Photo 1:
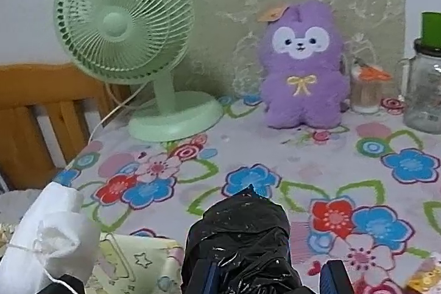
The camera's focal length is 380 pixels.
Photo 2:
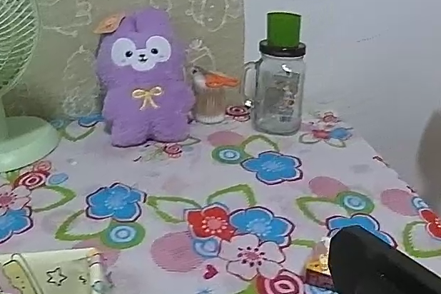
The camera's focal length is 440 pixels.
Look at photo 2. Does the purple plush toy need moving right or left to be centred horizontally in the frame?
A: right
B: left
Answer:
A
